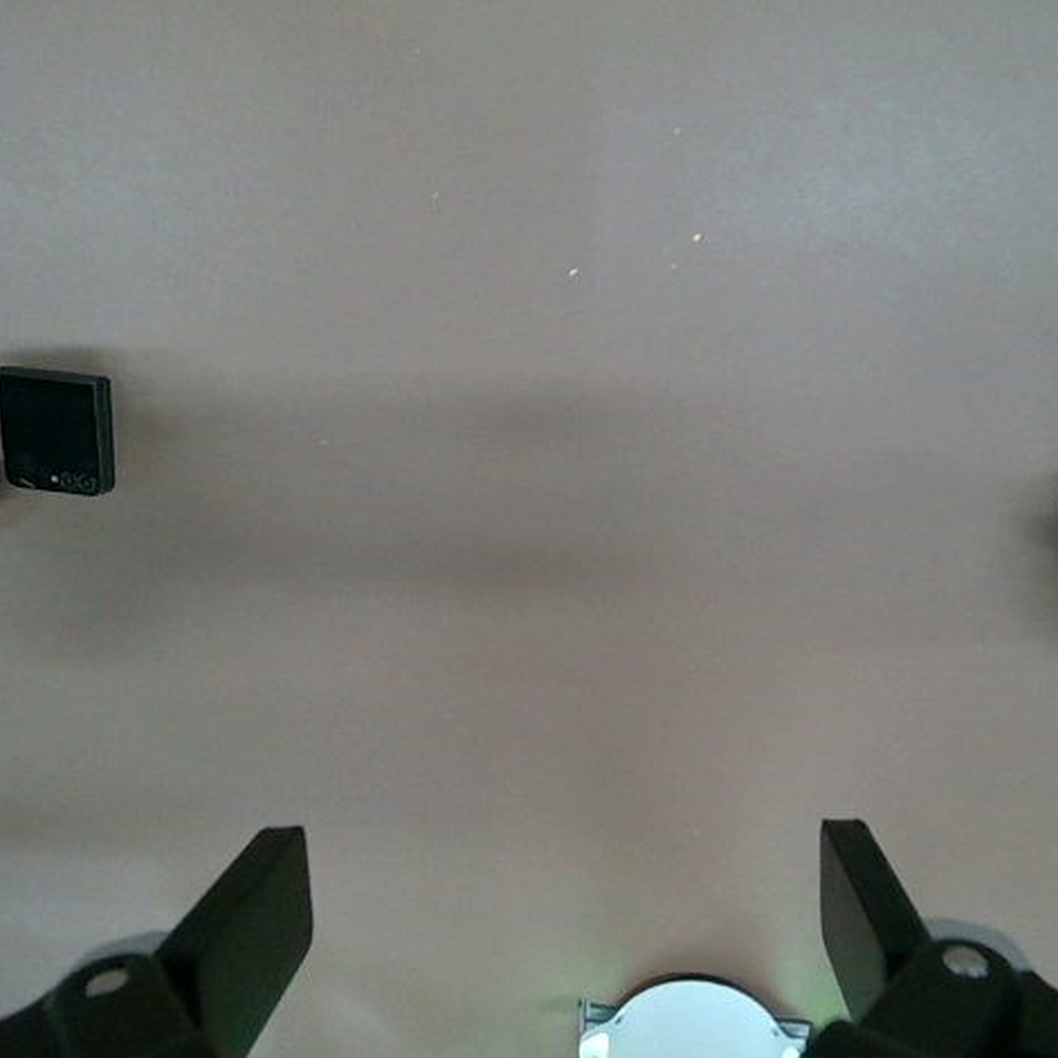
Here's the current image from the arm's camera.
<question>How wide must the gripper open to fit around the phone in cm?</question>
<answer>7.7 cm.</answer>
